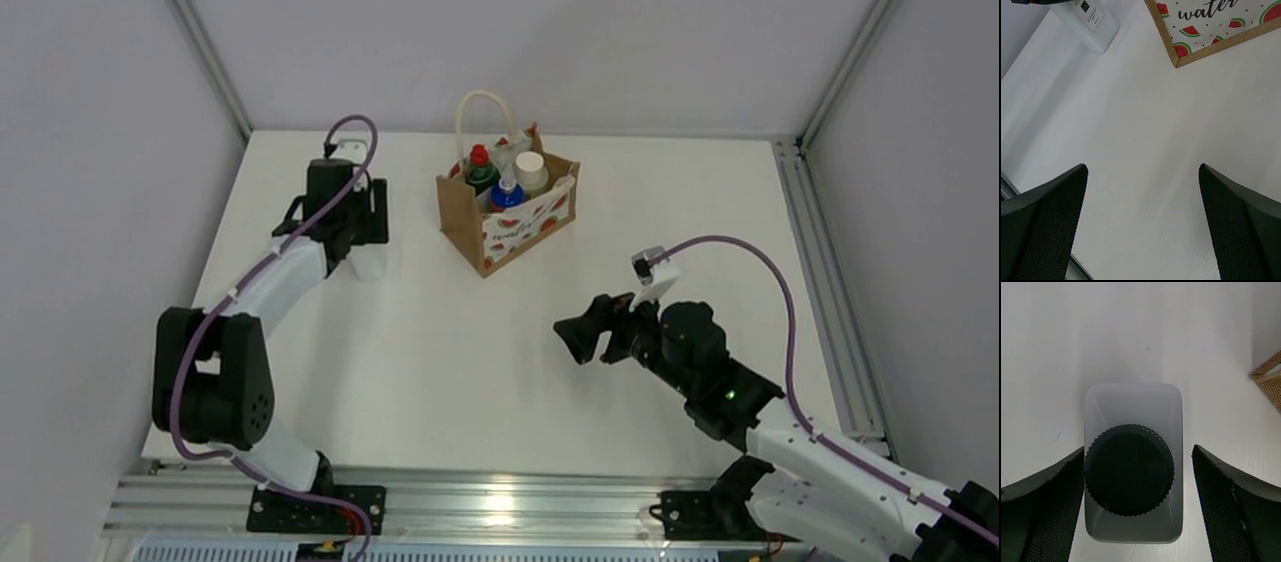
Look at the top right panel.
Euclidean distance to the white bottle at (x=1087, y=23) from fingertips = 391 mm
